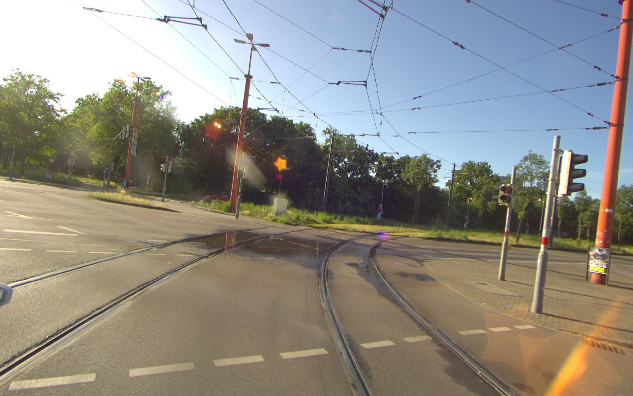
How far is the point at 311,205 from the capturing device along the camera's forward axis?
171 ft

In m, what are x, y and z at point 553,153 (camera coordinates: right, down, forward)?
(4.69, -1.02, 6.48)

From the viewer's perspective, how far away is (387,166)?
2314 inches

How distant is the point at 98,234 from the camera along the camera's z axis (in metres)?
8.91

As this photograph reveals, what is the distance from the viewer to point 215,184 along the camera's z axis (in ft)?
163

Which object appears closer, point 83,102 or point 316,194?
point 316,194

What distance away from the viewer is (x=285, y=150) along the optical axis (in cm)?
5138

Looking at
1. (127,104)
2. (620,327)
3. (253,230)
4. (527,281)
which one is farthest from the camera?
(127,104)

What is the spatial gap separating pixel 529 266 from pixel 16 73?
6060 centimetres

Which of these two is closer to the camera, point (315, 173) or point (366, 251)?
point (366, 251)

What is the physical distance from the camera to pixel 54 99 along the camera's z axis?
47.2 meters

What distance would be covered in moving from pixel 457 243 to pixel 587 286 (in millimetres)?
12716

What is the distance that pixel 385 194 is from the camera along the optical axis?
200 feet

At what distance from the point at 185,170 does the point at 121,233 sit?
38.0m

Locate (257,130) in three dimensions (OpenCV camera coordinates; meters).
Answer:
(-8.49, -10.29, 45.42)

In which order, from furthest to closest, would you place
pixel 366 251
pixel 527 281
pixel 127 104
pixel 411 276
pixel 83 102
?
pixel 83 102 → pixel 127 104 → pixel 366 251 → pixel 527 281 → pixel 411 276

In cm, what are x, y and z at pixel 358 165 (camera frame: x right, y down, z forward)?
(704, -685, 5606)

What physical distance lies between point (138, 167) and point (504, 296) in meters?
60.9

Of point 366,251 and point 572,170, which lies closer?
point 572,170

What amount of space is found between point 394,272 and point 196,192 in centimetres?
4199

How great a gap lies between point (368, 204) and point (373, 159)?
25.6ft

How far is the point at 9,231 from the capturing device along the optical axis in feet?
25.2

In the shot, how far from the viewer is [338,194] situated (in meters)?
52.6
